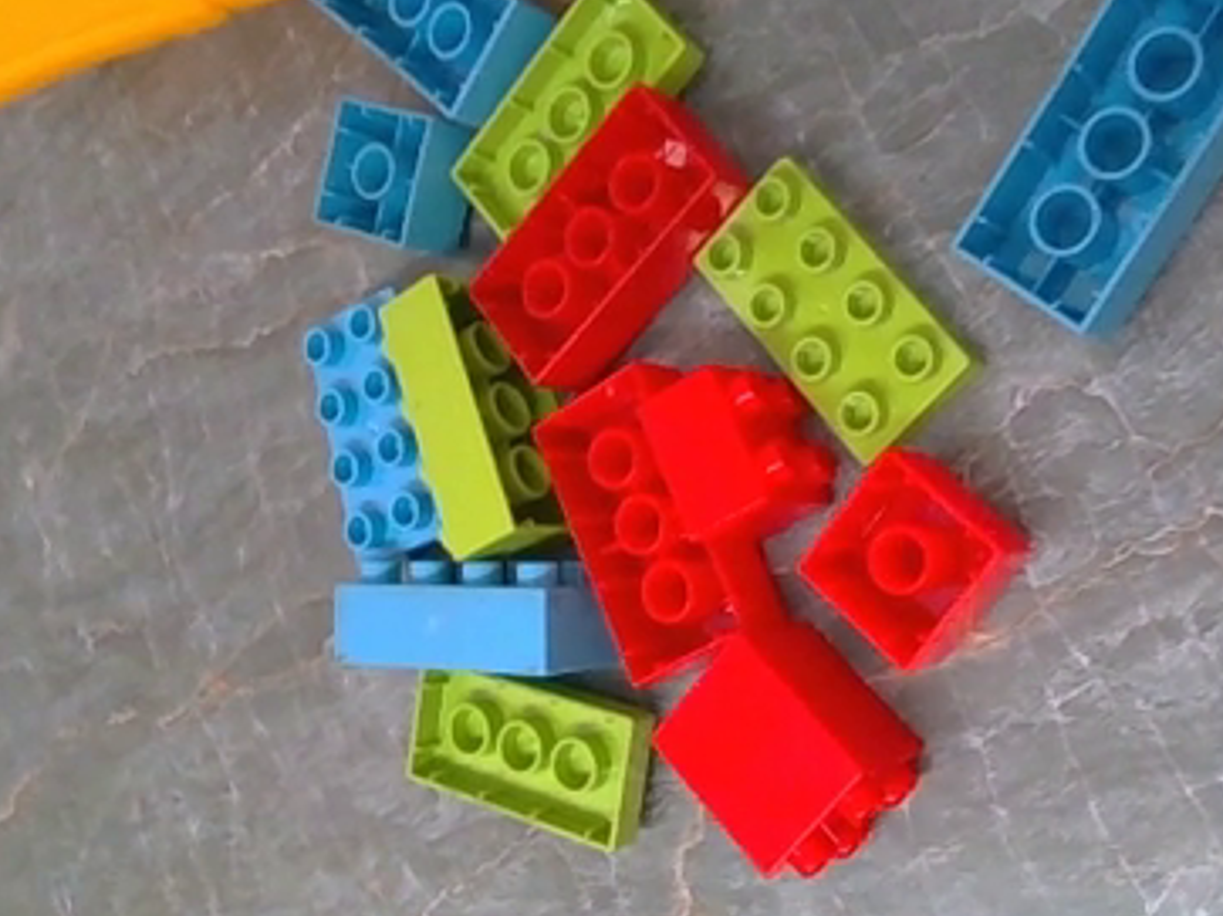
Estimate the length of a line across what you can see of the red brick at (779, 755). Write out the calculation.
Actual size ~ 4.1 cm
Endpoints: (715, 816), (860, 679)
Size in pixels = sqrt((860 - 715)**2 + (816 - 679)**2) = 199 px
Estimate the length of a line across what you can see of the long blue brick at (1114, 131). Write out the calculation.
Actual size ~ 3.5 cm
Endpoints: (1053, 93), (1210, 192)
Size in pixels = sqrt((1210 - 1053)**2 + (192 - 93)**2) = 186 px
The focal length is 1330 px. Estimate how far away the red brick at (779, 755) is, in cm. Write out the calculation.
Distance from the camera = focal length * actual size / size in pixels = 1330 * 4.1 / 199 = 27.4 cm
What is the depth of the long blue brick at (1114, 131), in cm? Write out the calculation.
Distance from the camera = focal length * actual size / size in pixels = 1330 * 3.5 / 186 = 25.0 cm
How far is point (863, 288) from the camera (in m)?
0.273
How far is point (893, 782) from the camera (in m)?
0.268
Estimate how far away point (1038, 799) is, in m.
0.267
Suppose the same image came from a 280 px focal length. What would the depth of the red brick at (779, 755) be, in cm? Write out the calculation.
Distance from the camera = focal length * actual size / size in pixels = 280 * 4.1 / 199 = 5.8 cm
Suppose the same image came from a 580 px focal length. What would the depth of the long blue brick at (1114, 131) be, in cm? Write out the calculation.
Distance from the camera = focal length * actual size / size in pixels = 580 * 3.5 / 186 = 10.9 cm
